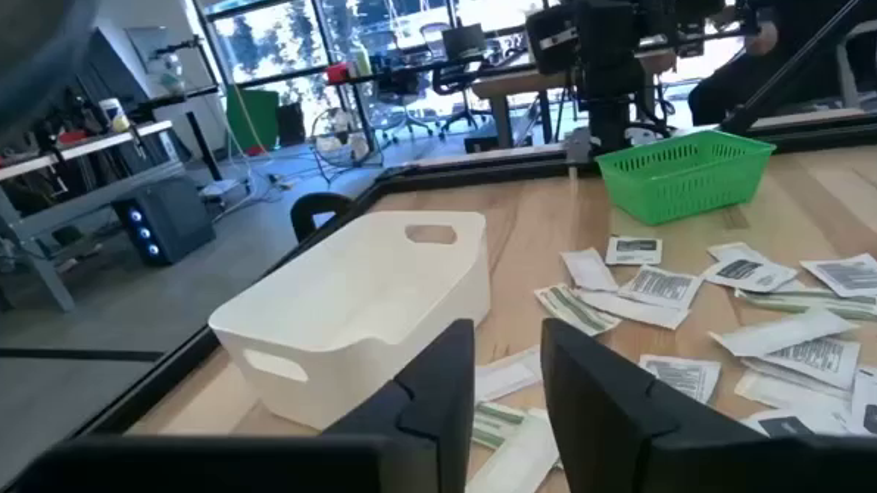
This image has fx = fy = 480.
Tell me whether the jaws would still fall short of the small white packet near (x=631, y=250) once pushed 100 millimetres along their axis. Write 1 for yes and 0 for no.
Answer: 1
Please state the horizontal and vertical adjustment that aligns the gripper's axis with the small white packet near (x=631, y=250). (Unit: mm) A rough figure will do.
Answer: right 152 millimetres, then down 97 millimetres
